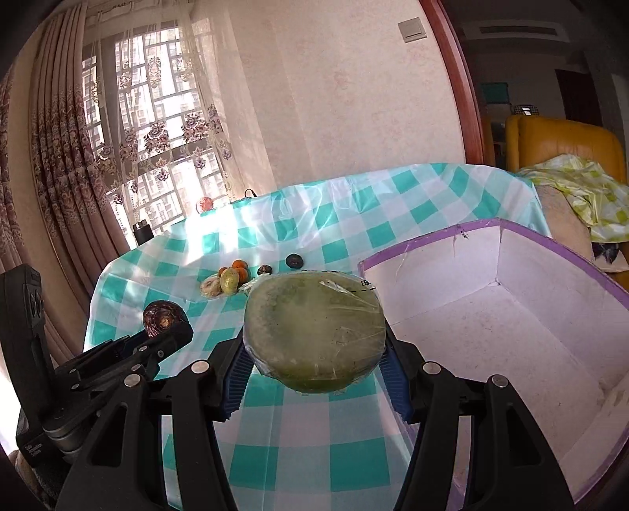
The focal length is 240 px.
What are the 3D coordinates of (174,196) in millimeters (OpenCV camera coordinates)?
(-900, -412, 1321)

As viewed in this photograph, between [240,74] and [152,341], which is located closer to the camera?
[152,341]

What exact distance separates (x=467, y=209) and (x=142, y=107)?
147.2cm

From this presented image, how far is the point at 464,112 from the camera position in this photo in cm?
52.5

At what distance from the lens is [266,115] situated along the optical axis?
951 millimetres

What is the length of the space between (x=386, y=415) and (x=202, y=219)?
0.64m

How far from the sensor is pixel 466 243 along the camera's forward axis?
297 mm

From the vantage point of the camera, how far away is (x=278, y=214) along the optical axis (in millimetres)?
613

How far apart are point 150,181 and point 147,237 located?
25.94 inches

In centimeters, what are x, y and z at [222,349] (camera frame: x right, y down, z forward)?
(-3.8, 3.6, 8.8)

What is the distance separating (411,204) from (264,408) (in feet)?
1.64

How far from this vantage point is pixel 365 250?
52.4 cm

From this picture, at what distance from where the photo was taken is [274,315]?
9.8 cm

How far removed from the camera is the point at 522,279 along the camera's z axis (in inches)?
10.08

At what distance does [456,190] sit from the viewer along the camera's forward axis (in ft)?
1.45

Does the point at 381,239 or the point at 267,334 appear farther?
the point at 381,239

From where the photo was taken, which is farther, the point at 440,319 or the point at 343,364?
the point at 440,319
